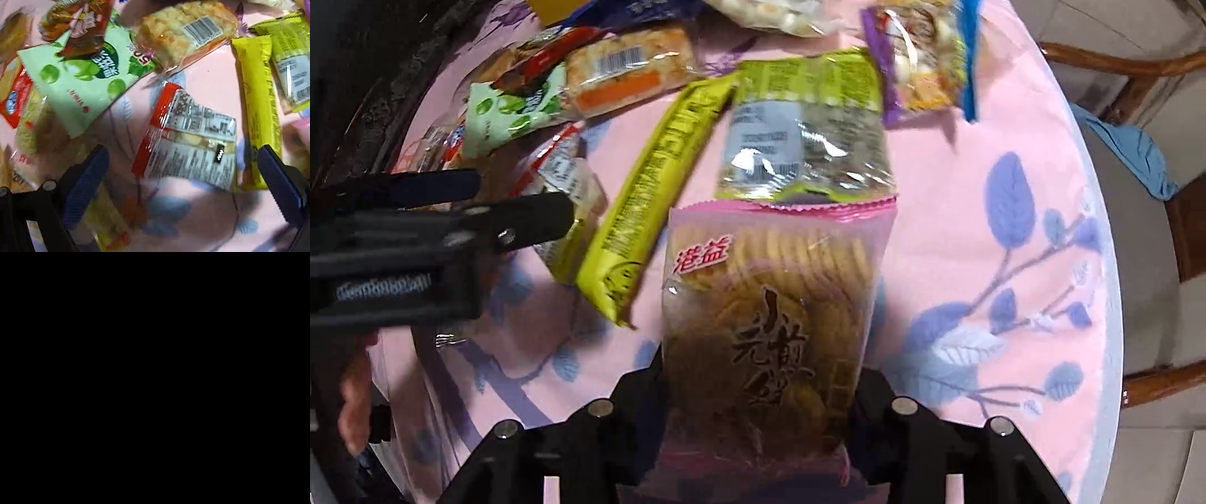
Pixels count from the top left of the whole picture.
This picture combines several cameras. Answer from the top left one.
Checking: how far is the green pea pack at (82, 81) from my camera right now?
around 5.0 in
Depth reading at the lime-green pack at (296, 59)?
around 5.2 in
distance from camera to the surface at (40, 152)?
around 5.7 in
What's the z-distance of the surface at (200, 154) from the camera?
around 4.8 in
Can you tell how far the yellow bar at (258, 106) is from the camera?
around 5.1 in
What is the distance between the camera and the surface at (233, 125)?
around 4.5 in
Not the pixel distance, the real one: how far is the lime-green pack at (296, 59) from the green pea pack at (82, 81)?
around 7.0 in
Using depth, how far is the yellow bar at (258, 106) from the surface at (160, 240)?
around 5.2 in
